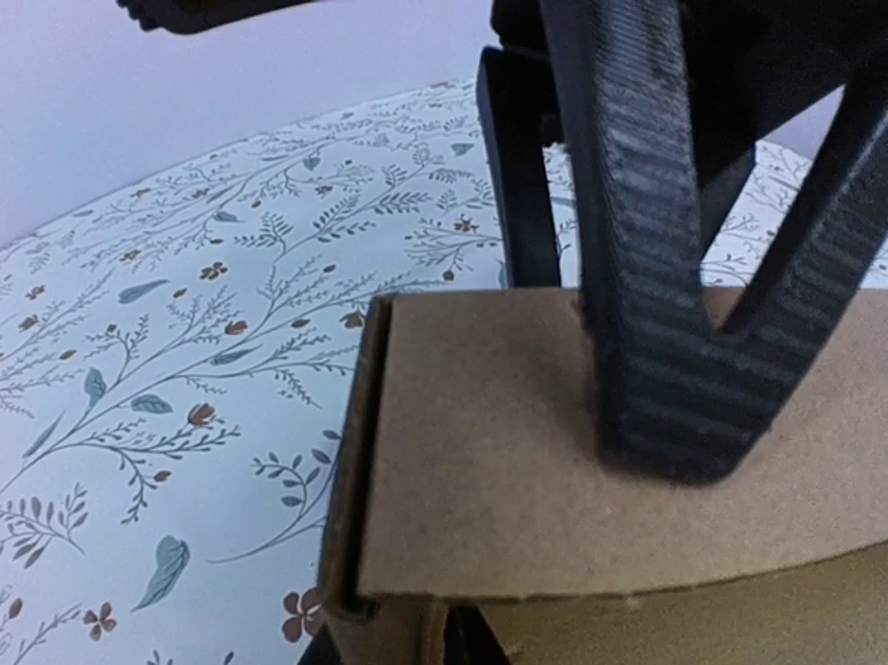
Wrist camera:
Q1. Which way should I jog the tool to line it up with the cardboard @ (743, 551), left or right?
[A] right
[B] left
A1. [A] right

